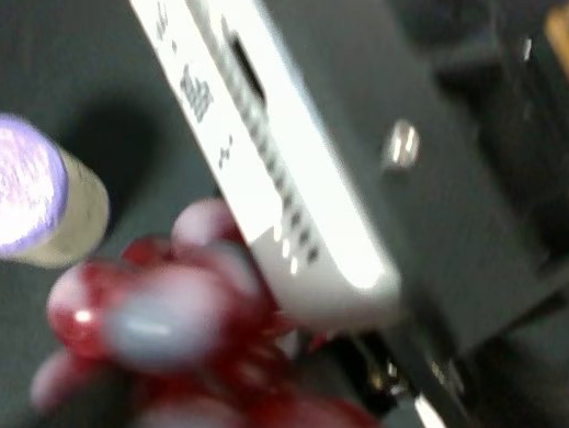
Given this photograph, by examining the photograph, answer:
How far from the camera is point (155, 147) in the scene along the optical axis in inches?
17.41

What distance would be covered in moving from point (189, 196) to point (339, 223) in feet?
1.124

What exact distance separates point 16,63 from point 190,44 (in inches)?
14.71

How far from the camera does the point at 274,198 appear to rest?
4.32 inches

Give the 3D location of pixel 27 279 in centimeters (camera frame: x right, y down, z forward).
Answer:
(-16.4, 4.2, 42.6)

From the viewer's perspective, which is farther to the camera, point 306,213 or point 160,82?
point 160,82

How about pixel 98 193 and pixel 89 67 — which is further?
pixel 89 67

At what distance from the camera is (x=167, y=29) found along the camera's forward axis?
0.391 ft

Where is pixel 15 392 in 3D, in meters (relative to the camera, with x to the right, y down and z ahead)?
(-0.167, 0.111, 0.416)

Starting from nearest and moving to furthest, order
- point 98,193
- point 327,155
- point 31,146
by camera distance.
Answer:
point 327,155 < point 31,146 < point 98,193

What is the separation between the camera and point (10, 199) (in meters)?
0.317

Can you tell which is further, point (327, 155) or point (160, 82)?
point (160, 82)

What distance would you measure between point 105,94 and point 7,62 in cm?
6.8

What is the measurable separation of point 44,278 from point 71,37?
16.1cm

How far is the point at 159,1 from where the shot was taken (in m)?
0.119

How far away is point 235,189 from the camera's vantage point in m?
0.116

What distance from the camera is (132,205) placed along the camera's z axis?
436 millimetres

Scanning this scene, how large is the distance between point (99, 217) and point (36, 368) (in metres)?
0.106

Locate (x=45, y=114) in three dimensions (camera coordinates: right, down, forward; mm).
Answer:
(-158, -65, 440)

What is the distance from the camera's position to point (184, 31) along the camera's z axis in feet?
0.378

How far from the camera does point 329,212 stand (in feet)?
0.341

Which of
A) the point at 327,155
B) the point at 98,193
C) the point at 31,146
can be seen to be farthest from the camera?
the point at 98,193
